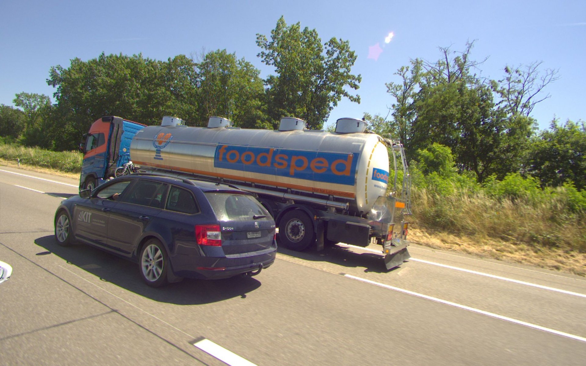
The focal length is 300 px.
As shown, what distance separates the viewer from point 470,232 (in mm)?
13169

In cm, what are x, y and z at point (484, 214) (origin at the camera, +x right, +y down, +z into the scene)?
(842, 98, 1330)

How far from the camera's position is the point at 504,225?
1281 centimetres

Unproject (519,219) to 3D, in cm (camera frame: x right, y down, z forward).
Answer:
(966, 115, 1296)

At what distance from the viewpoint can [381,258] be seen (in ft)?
27.8

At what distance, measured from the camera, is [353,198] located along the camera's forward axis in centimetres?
745

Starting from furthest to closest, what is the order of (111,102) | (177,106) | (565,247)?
1. (111,102)
2. (177,106)
3. (565,247)

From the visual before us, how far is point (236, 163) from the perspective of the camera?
9.26 metres

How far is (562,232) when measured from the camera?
467 inches

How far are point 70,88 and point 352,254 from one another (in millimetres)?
59355

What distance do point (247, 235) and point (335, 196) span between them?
4.71 meters

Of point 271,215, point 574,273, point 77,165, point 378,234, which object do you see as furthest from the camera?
point 77,165

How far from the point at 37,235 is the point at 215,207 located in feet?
15.4

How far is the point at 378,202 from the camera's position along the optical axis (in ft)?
23.4

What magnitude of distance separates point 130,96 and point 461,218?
4649 cm

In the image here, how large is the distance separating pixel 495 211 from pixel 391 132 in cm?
890

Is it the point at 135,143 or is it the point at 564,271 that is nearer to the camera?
the point at 564,271

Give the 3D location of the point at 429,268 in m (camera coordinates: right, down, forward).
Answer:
(3.22, 1.77, 7.17)

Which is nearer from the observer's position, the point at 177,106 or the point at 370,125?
the point at 370,125

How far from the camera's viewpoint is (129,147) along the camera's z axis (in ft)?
42.0

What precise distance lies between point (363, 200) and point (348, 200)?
0.44 m

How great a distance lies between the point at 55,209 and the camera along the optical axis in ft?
31.0

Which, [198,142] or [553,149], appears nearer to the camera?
[198,142]
